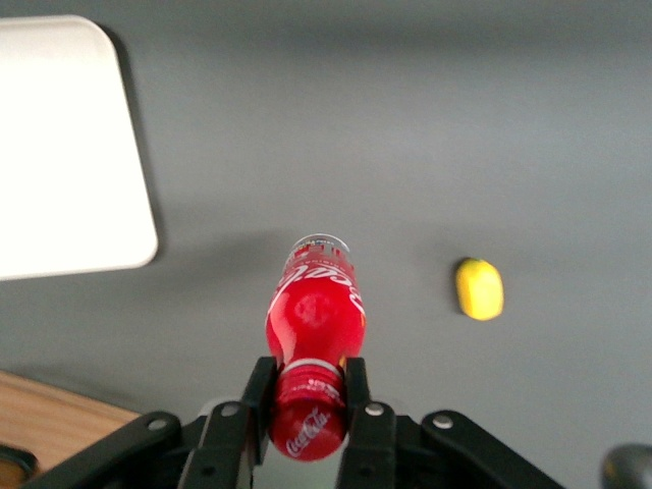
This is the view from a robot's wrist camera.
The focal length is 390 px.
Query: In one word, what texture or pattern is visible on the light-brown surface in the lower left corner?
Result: Woodgrain
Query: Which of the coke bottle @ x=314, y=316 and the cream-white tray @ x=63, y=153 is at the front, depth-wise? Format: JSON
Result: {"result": "coke bottle"}
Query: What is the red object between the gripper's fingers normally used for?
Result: Holding a beverage
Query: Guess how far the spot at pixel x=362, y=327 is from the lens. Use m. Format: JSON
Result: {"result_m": 0.189}
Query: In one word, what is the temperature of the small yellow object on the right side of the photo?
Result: Unknown
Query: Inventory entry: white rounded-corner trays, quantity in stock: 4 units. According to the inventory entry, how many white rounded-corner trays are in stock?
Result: The inventory entry lists 4 units in stock.
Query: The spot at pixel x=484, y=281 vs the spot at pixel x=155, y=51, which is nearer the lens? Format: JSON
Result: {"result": "spot at pixel x=155, y=51"}
